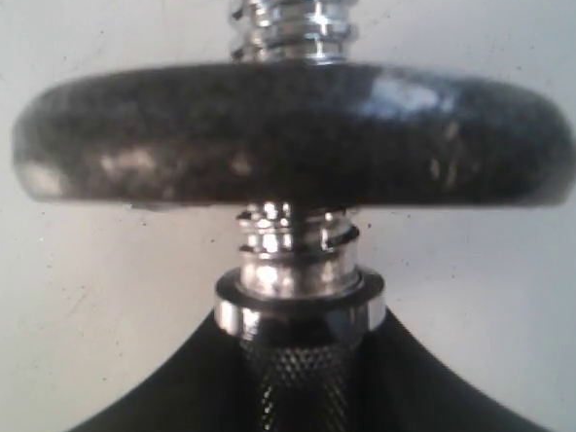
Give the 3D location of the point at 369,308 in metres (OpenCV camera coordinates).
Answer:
(0.015, 0.017, 0.089)

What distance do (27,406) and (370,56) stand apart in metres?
0.152

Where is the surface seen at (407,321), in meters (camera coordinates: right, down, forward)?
(0.037, 0.033, 0.150)

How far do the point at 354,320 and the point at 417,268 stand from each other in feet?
0.230

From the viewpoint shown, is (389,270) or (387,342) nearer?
(387,342)

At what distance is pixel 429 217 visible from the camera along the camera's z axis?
0.477ft

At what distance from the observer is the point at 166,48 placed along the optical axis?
14.6 cm

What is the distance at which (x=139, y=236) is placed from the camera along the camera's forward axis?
15.4cm

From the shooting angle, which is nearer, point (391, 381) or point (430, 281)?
point (391, 381)

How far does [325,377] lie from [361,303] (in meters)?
0.014

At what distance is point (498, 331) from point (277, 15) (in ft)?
0.401

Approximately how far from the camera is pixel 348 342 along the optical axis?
0.082m

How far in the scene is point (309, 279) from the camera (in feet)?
0.270

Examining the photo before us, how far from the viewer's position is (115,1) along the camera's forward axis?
14.4cm

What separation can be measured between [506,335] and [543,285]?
19 mm

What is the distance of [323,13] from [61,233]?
0.114 m

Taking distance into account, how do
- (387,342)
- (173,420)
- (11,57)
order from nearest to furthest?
(173,420), (387,342), (11,57)

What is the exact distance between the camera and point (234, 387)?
8.0 centimetres

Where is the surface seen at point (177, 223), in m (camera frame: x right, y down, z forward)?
(-0.035, 0.002, 0.154)

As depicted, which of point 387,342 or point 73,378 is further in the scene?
point 73,378

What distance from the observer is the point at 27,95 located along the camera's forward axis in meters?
0.146

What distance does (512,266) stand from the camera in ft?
0.488

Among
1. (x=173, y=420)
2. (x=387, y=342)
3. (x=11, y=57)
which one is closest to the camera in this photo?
(x=173, y=420)
